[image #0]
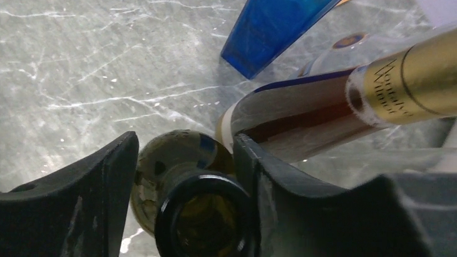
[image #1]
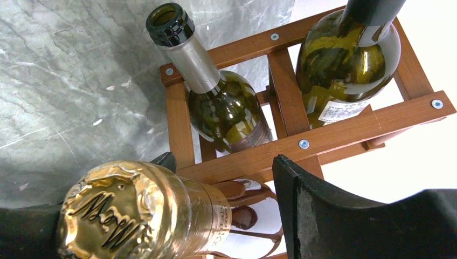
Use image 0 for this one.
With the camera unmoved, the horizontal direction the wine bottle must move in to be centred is left.
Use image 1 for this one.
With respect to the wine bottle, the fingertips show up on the left side of the frame.
